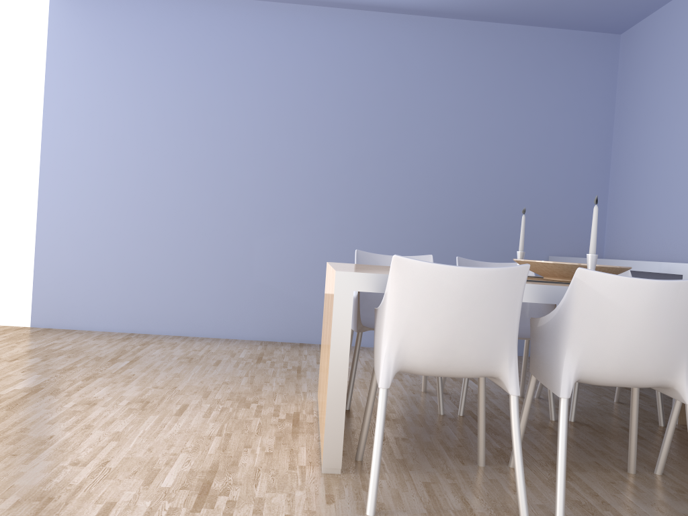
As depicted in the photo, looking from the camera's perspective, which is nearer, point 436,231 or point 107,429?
point 107,429

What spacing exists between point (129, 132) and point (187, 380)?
7.57 feet

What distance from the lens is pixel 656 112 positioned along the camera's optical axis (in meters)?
4.30

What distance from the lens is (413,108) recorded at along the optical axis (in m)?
4.81

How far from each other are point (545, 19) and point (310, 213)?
2.41 metres

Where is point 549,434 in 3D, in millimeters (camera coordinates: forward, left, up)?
(2769, -954, -820)

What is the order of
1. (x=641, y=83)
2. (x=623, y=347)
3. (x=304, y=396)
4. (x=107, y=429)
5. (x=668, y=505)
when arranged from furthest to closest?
(x=641, y=83) > (x=304, y=396) > (x=107, y=429) > (x=668, y=505) > (x=623, y=347)

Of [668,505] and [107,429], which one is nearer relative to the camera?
[668,505]

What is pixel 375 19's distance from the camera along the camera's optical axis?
4.77 m

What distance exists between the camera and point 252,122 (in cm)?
474

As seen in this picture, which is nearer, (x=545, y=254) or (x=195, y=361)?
(x=195, y=361)

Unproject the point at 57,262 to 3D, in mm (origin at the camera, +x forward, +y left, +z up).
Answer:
(4675, 2249, -34)

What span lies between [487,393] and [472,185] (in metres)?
1.94

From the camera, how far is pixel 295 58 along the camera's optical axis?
4.75 m

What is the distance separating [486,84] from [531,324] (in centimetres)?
311

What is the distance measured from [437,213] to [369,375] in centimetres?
165

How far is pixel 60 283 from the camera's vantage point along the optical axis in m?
4.68

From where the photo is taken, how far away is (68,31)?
464 centimetres

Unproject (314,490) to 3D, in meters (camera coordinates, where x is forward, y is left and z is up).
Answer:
(1.96, 0.10, -0.76)

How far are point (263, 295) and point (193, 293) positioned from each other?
55 centimetres

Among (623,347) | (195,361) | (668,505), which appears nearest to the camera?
(623,347)

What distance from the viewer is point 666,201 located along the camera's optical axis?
4.11 metres

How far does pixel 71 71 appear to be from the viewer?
4644 mm
